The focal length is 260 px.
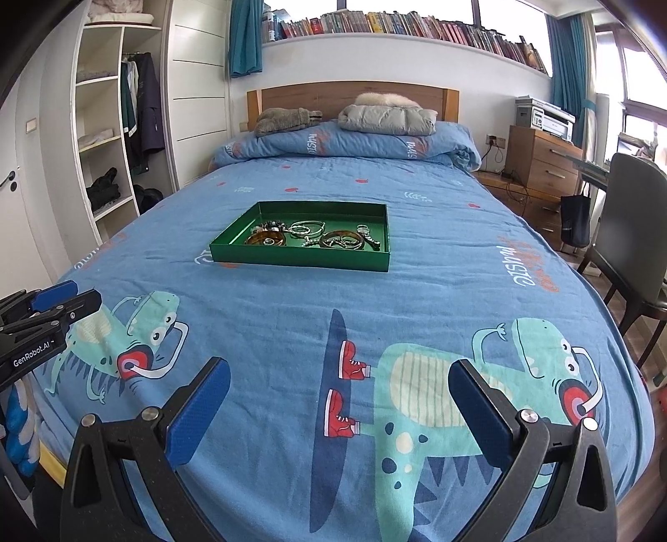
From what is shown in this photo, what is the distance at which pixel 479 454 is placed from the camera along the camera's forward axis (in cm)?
16.8

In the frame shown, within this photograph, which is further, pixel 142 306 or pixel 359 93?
pixel 359 93

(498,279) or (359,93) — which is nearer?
(498,279)

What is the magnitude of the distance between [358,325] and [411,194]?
1.925 ft

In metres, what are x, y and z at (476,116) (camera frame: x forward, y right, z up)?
(1.407, 1.017, 1.245)

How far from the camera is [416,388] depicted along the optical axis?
23.1cm

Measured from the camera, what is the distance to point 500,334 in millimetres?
274

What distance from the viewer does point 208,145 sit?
153.7 cm

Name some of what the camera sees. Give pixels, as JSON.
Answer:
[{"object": "amber-brown bangle", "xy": [266, 240]}]

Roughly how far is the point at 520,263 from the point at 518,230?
0.213m

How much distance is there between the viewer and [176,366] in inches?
9.92

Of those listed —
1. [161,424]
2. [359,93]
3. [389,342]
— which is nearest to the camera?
[161,424]

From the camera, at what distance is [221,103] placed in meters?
1.535

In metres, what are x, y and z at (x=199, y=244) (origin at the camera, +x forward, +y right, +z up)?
(0.478, -0.294, 0.084)

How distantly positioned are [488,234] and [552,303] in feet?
0.808

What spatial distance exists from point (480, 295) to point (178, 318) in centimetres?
43.8

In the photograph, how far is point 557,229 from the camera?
54.06 inches

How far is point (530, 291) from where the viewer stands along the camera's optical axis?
34.0cm
